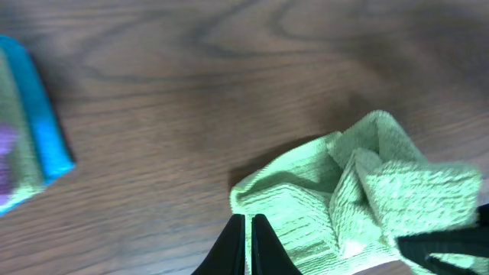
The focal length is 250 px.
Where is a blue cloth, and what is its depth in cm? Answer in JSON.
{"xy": [55, 156], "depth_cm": 20.4}
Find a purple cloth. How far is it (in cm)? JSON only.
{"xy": [8, 132], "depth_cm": 14.7}
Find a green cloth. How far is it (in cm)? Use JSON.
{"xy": [352, 192], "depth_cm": 17.8}
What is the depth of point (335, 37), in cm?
27.8
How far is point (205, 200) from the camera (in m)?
0.228
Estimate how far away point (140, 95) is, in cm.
23.7
